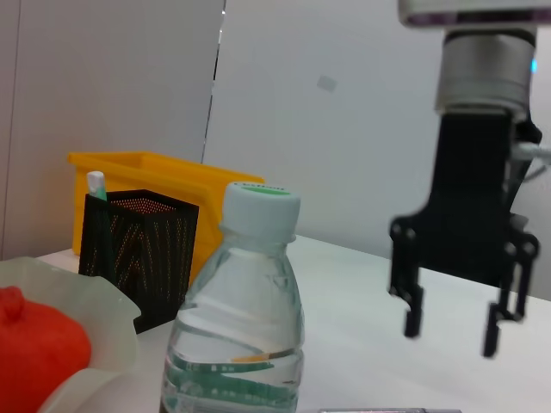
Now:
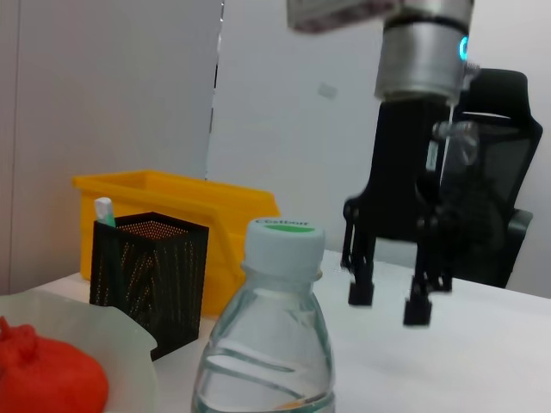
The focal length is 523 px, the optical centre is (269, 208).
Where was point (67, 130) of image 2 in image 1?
[65, 107]
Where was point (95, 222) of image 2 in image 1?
[87, 195]
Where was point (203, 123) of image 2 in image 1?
[202, 109]
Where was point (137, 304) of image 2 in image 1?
[125, 276]
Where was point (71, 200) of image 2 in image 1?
[66, 176]
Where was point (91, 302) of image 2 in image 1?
[80, 273]
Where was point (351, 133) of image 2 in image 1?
[348, 126]
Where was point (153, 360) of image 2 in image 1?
[137, 332]
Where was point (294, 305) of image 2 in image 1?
[267, 265]
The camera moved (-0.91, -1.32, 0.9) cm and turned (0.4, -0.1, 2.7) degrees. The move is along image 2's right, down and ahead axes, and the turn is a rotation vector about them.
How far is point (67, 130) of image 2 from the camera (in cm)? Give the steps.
Same point in image 1: (65, 107)
Lens distortion: small
Without the rotation = (65, 107) rotated by (-0.4, 0.1, -2.7) degrees = (62, 121)
Shift in y = 121 − 130 = -9 px, too small to triangulate
Estimated depth ≈ 62.4 cm
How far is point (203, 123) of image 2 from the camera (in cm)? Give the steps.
Same point in image 1: (202, 109)
Lens distortion: small
Without the rotation = (202, 109) rotated by (-0.4, 0.1, -2.7) degrees = (199, 116)
Shift in y = 116 − 123 = -7 px, too small to triangulate
Estimated depth ≈ 89.9 cm
